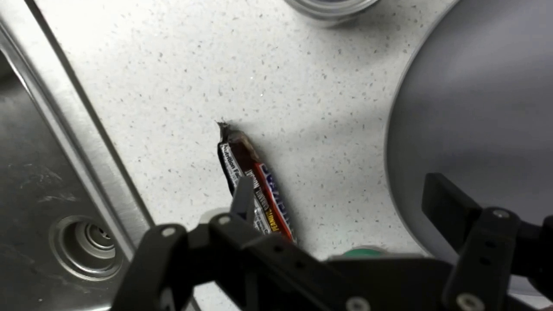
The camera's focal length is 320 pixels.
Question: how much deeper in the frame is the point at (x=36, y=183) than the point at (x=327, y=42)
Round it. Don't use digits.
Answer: twenty-two centimetres

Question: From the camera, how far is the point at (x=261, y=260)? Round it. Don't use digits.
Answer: nine centimetres

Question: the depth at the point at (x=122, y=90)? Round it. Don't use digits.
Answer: twenty-five centimetres

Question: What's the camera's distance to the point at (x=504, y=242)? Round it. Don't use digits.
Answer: nine centimetres

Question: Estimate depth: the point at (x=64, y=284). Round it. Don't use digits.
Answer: fifty-one centimetres

